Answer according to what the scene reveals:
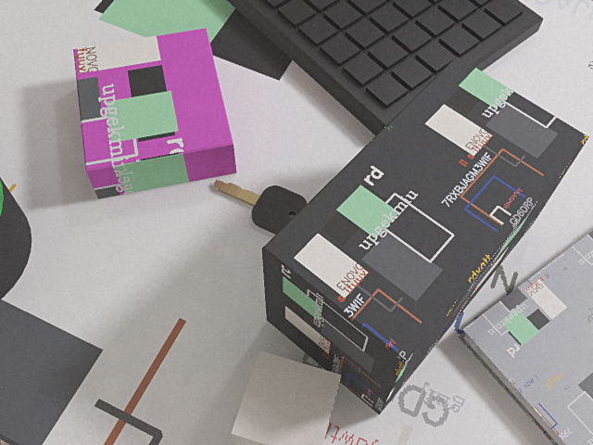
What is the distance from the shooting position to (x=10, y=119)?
377 millimetres

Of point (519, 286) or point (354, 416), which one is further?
point (519, 286)

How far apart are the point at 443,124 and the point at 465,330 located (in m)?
0.09

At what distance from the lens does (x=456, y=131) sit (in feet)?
0.93

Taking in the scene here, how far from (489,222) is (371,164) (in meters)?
0.05

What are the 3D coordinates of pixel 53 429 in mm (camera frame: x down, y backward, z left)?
(90, -296, 105)

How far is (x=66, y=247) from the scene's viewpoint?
13.34 inches

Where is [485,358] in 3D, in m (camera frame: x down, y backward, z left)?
(0.062, -0.310, -0.086)

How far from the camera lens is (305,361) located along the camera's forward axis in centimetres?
31.2

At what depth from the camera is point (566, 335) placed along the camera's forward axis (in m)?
0.31

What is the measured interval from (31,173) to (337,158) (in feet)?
0.53

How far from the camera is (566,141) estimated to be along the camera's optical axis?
28.2 centimetres

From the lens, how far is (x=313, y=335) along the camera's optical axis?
0.29 meters

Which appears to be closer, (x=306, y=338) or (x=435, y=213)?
(x=435, y=213)

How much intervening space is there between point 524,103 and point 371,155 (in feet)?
0.24

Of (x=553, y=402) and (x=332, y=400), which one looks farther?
(x=553, y=402)

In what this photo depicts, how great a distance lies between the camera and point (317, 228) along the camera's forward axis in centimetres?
26.0

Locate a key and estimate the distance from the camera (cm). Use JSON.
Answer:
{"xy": [267, 204], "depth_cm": 34.9}
